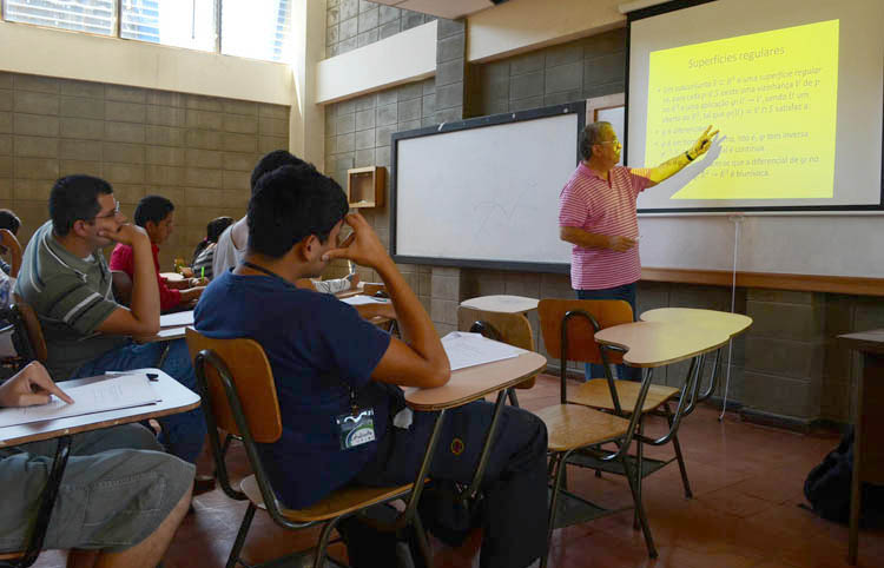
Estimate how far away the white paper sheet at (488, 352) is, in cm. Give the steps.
Endpoints: (450, 366), (524, 349)
True size: about 19.8 cm
Size in pixels = sqrt((524 - 450)^2 + (366 - 349)^2) = 76 px
Focal length: about 670 px
Depth = focal length * true size / size in pixels = 670 * 19.8 / 76 = 174.6 cm
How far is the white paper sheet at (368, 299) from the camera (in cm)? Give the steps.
Endpoints: (340, 300), (390, 300)
True size: about 21.7 cm
Size in pixels = 390 - 340 = 50 px
Depth = focal length * true size / size in pixels = 670 * 21.7 / 50 = 290.8 cm
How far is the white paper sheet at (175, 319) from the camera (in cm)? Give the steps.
Endpoints: (160, 321), (193, 317)
True size: about 13.0 cm
Size in pixels = sqrt((193 - 160)^2 + (321 - 317)^2) = 33 px
Depth = focal length * true size / size in pixels = 670 * 13.0 / 33 = 263.9 cm
